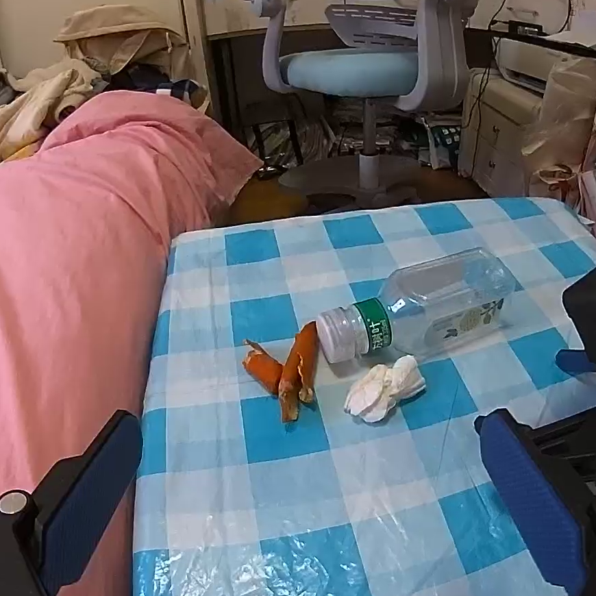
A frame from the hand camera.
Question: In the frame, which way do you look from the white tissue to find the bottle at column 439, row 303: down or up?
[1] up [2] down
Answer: [1]

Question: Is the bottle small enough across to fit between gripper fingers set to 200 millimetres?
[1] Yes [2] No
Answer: [1]

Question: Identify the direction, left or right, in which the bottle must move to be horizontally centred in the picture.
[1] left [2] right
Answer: [1]

